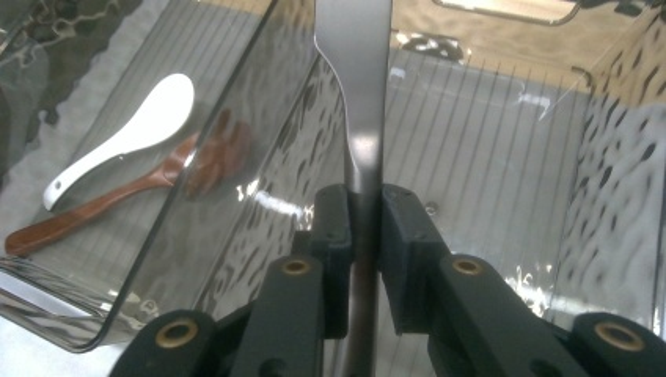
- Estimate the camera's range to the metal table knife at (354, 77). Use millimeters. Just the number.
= 83
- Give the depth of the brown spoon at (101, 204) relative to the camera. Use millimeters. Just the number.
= 229
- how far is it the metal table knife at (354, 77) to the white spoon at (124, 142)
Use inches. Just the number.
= 8.5
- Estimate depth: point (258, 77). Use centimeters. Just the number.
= 18.7
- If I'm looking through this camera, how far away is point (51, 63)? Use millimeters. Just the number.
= 223
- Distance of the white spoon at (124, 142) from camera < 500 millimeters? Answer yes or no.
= yes
